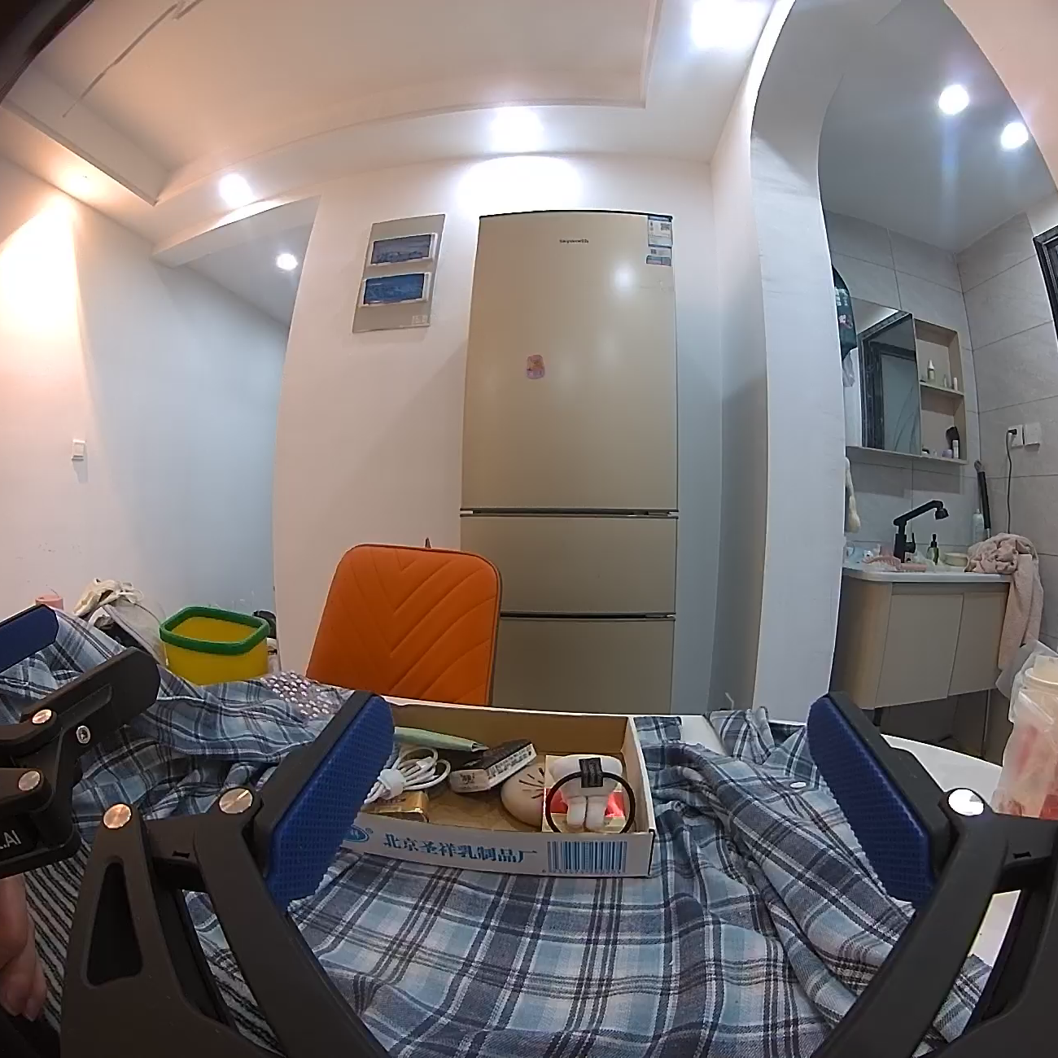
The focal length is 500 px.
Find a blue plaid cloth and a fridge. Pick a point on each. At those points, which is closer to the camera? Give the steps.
Blue plaid cloth: at (757, 927), depth ≈ 22.0 cm
Fridge: at (571, 365), depth ≈ 114.9 cm
Comparison: 22.0 < 114.9
Answer: blue plaid cloth
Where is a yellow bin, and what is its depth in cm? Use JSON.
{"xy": [210, 644], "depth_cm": 41.7}
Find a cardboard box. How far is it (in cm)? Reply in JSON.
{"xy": [468, 832], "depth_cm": 26.4}
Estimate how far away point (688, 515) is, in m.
1.704
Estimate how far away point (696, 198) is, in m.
1.610
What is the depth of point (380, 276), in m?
1.593
